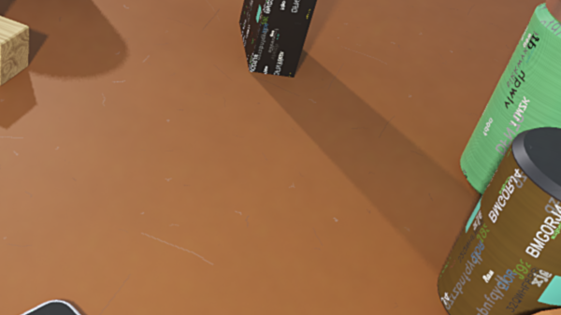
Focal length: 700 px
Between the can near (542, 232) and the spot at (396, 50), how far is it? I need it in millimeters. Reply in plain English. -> It's about 360 mm.
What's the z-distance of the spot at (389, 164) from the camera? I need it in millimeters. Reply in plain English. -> It's about 513 mm away.
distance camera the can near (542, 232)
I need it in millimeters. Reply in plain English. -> 340 mm from the camera.
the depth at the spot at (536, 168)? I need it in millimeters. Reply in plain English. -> It's roughly 340 mm from the lens.
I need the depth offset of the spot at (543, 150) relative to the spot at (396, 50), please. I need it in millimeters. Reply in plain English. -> Just about -318 mm.
